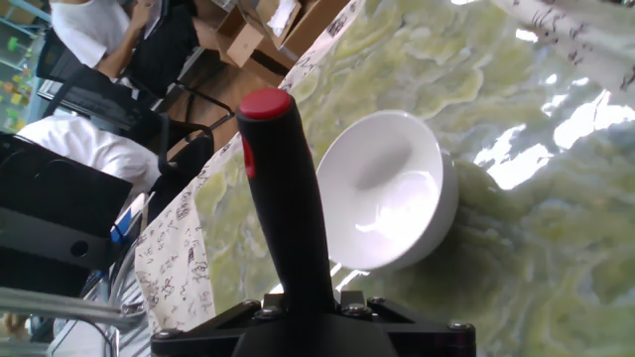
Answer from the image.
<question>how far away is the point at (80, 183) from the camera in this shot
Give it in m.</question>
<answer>About 1.232 meters.</answer>
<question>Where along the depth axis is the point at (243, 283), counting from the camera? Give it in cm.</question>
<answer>Estimated at 70.4 centimeters.</answer>
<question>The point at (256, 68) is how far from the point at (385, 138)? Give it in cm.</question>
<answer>I get 146.7 centimeters.</answer>
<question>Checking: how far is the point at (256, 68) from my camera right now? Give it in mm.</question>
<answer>Close to 1864 millimeters.</answer>
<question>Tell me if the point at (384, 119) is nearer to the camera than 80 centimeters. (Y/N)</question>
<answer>Y</answer>
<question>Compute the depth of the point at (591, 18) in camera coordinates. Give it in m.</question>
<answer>Roughly 0.447 meters from the viewpoint.</answer>
